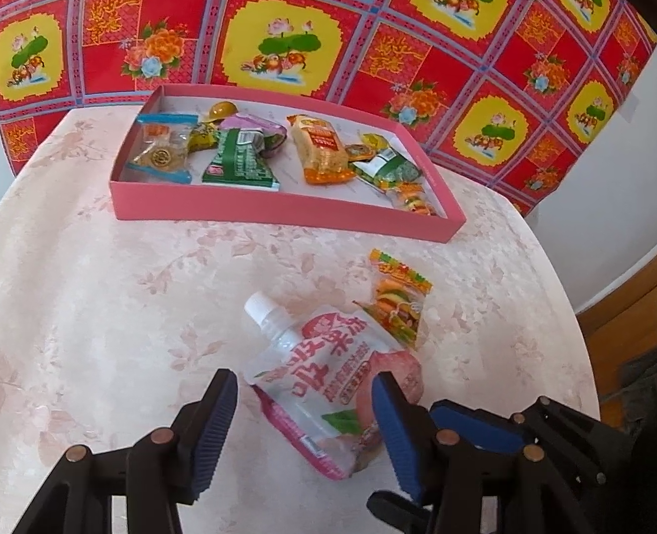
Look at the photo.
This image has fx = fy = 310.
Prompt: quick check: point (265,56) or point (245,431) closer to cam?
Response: point (245,431)

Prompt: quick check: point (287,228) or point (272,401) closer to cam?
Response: point (272,401)

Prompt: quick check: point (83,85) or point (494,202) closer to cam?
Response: point (83,85)

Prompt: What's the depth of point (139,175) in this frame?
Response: 7.1 inches

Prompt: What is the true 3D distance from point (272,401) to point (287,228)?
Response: 4.8 inches

